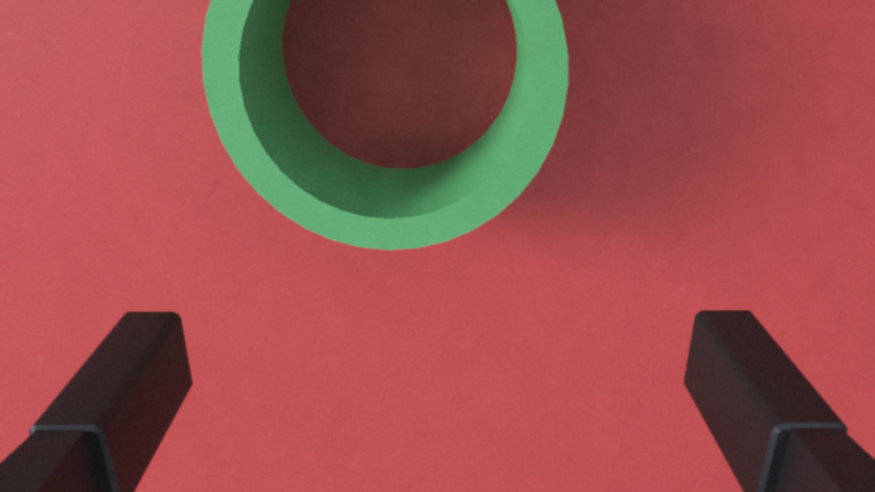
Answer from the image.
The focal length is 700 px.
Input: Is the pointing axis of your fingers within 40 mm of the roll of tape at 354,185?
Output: yes
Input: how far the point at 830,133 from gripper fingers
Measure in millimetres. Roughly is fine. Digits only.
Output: 189
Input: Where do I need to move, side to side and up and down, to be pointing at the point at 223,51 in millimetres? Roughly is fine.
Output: left by 55, up by 29
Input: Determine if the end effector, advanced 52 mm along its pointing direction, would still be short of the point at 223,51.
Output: yes
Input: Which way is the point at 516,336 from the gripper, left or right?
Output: right
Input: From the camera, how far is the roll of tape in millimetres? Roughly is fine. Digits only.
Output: 217
